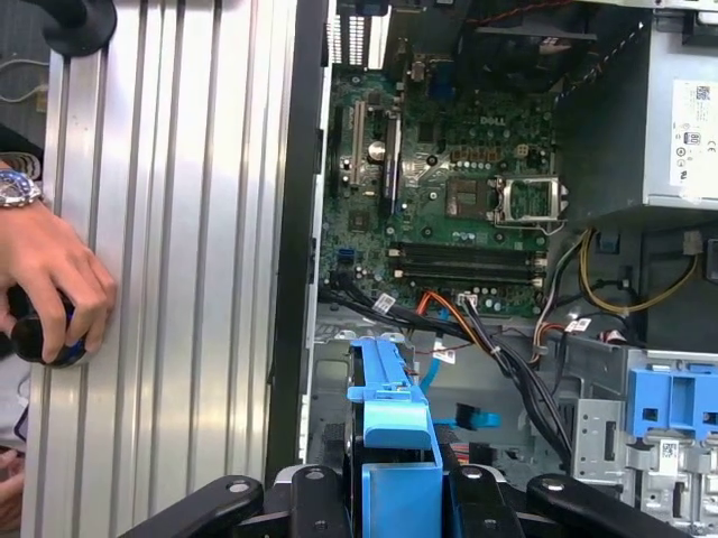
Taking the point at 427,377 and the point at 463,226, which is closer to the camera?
the point at 427,377

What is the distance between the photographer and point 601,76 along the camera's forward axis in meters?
0.386

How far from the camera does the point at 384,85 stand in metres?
0.463

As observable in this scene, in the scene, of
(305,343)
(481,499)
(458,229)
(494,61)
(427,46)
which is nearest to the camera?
(481,499)

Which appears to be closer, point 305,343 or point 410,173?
point 305,343

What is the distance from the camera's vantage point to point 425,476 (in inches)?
4.44

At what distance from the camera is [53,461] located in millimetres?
470

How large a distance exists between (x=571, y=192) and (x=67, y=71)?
1.798 ft

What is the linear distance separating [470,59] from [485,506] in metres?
0.364

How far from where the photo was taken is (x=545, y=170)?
461 mm

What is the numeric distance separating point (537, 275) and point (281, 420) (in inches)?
11.50

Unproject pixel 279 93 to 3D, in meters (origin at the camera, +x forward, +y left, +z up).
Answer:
(0.482, 0.083, 0.196)

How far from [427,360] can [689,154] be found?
26.1cm

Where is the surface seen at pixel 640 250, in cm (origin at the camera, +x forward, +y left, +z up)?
(47.1, -30.3, 2.5)

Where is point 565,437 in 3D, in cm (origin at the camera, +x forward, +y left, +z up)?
(34.1, -16.2, -12.6)

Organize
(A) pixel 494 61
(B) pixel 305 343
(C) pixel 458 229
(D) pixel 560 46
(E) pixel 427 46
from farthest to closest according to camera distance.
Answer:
(C) pixel 458 229 → (E) pixel 427 46 → (A) pixel 494 61 → (D) pixel 560 46 → (B) pixel 305 343

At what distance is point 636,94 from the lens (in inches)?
13.18

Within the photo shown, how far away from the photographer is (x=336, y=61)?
1.455ft

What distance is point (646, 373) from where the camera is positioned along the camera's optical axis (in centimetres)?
30.5

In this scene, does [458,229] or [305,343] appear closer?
[305,343]

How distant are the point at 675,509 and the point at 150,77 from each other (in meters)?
0.616

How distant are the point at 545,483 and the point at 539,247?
387mm

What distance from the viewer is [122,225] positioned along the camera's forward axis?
47.6cm
